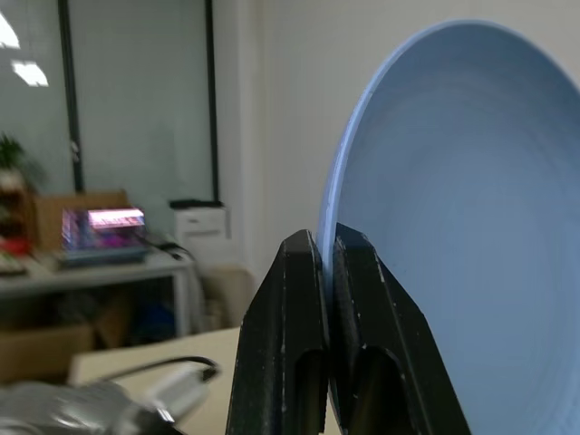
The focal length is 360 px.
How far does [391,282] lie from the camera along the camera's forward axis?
70 mm

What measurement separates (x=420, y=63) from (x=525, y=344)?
0.123m

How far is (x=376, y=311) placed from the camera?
0.065 metres

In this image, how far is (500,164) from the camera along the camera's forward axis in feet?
0.504

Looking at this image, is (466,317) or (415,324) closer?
(415,324)

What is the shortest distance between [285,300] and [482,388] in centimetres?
11.6

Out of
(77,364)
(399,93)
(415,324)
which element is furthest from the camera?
(77,364)

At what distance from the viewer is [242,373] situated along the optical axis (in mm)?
59

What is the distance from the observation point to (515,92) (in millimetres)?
153

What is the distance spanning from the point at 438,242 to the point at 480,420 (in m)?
0.070

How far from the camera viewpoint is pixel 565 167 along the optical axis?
0.541ft

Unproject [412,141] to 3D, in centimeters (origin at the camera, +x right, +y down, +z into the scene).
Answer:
(4.6, -2.8, 12.9)

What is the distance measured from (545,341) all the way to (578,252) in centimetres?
4.5

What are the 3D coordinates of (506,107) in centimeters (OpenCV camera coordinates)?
(9.6, -4.8, 15.3)

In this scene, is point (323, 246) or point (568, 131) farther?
point (568, 131)

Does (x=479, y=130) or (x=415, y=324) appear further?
(x=479, y=130)

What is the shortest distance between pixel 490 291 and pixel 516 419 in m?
0.052

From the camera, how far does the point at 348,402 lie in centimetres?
6.6

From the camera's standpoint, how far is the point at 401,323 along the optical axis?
6.4 centimetres

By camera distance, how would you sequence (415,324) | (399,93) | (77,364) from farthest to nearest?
(77,364) > (399,93) > (415,324)

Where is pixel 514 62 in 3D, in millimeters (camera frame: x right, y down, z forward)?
(93, -63, 144)

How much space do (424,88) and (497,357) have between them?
0.109 m

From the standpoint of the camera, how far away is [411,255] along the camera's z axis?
12.7 centimetres
